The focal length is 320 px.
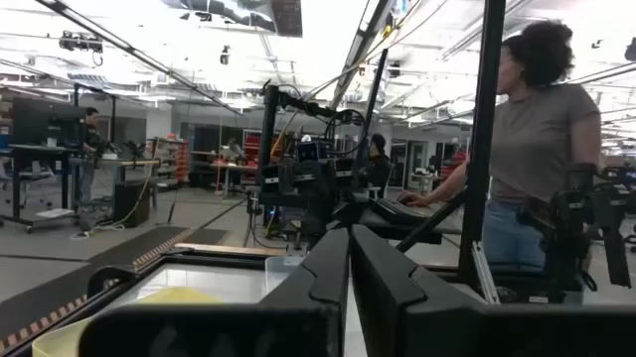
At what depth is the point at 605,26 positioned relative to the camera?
8.584 ft

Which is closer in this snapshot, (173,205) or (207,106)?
(173,205)

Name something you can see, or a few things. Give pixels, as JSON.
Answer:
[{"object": "person", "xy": [538, 149]}]

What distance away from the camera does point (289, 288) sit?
6.4 cm

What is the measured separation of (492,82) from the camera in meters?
0.616

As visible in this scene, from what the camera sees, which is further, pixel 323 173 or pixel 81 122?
pixel 81 122

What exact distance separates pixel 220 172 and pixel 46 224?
6.182ft

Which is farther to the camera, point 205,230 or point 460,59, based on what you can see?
point 460,59

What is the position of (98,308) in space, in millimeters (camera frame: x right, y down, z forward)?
(-290, 167, 416)

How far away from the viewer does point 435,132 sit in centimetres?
400.9

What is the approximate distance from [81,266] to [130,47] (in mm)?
2796

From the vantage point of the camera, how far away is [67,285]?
187.6 centimetres

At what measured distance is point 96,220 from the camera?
9.521 feet

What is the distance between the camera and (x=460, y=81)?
12.798 feet

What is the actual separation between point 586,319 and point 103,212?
373.7cm

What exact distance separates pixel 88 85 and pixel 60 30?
714 millimetres

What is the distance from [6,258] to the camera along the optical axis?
2.102 metres

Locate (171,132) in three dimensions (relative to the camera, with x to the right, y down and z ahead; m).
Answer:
(-2.016, -0.664, 4.326)
